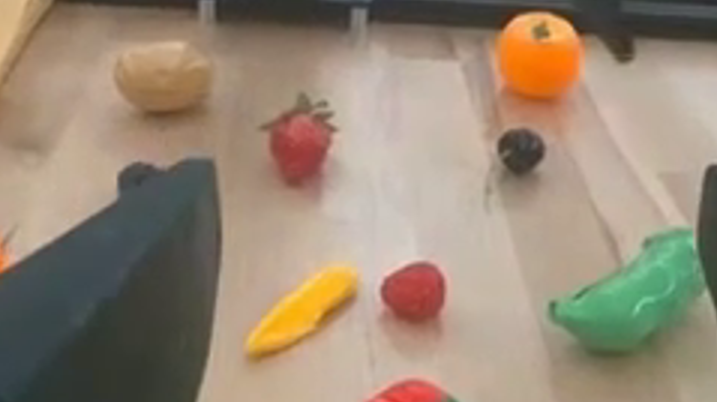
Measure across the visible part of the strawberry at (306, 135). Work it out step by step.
Physical size: about 3.8 cm
Opposite edges: (276, 161), (331, 115)
Size in pixels = sqrt((331 - 276)^2 + (161 - 115)^2) = 72 px
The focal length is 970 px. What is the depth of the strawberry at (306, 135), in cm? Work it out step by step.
Distance from the camera = focal length * physical size / size in pixels = 970 * 3.8 / 72 = 51.2 cm
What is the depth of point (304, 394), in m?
0.370
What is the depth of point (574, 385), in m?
0.387
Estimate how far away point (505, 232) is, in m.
0.479
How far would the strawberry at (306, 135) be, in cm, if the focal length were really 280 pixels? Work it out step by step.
Distance from the camera = focal length * physical size / size in pixels = 280 * 3.8 / 72 = 14.8 cm
